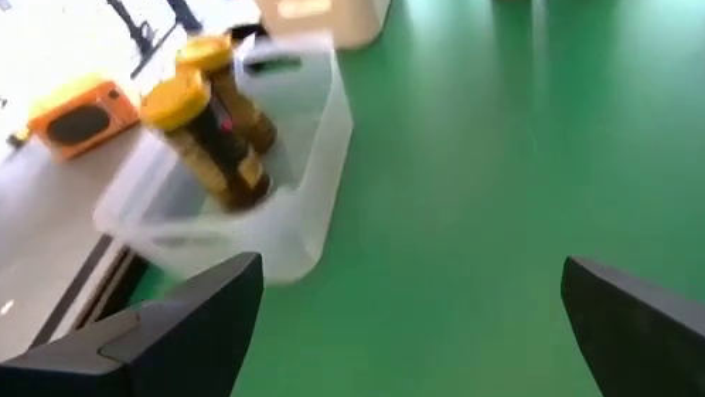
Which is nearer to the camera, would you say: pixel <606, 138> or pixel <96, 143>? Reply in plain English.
Out of pixel <606, 138> and pixel <96, 143>, closest to the camera is pixel <606, 138>.

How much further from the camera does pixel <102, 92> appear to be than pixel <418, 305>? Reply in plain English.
In this image, pixel <102, 92> is behind pixel <418, 305> by roughly 200.6 cm.

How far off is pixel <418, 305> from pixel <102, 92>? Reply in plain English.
Pixel <102, 92> and pixel <418, 305> are 244.3 cm apart.

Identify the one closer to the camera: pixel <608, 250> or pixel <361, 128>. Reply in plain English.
Weighing pixel <608, 250> against pixel <361, 128> for camera distance, the nearer is pixel <608, 250>.

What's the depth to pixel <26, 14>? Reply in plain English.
The distance between the lens and pixel <26, 14> is 370.8 cm.

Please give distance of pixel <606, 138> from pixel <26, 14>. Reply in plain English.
The actual distance between pixel <606, 138> and pixel <26, 14> is close to 459.7 cm.

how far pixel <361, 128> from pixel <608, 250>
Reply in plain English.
Taking depth into account, pixel <361, 128> and pixel <608, 250> are 22.5 cm apart.

